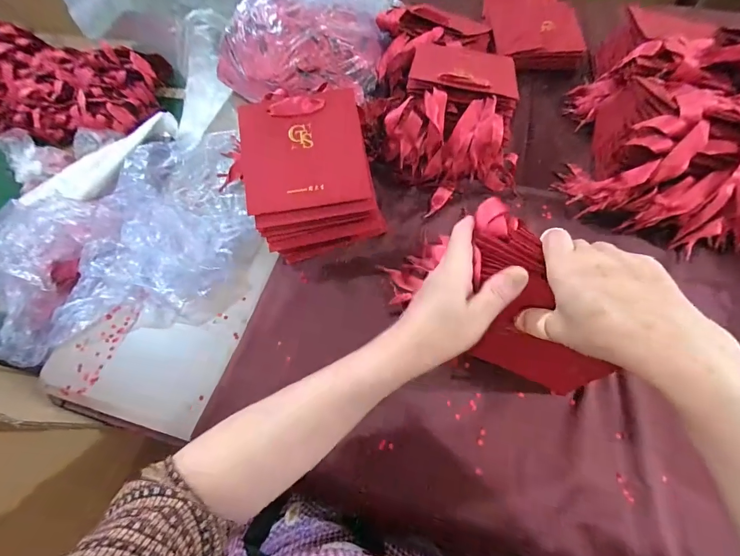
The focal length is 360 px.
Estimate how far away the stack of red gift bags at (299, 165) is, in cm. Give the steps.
Endpoints: (274, 97), (312, 256)
True span ≈ 20.1 cm
Apparent span = √((312 − 274)² + (256 − 97)²) = 163 px
Distance from the camera = focal length × true span ÷ apparent span = 360 × 20.1 ÷ 163 = 44.4 cm
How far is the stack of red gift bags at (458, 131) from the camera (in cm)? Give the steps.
Endpoints: (427, 44), (427, 217)
True span ≈ 24.1 cm
Apparent span = 217 − 44 = 173 px
Distance from the camera = focal length × true span ÷ apparent span = 360 × 24.1 ÷ 173 = 50.2 cm
